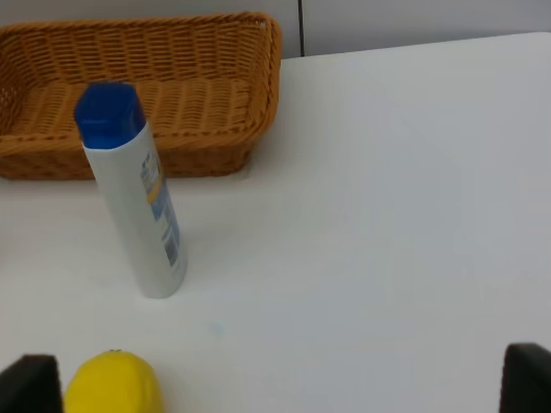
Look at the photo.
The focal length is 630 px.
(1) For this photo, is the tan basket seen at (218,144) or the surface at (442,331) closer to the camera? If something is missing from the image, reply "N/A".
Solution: surface at (442,331)
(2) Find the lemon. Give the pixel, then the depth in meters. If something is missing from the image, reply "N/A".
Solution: (112,410), 0.35 metres
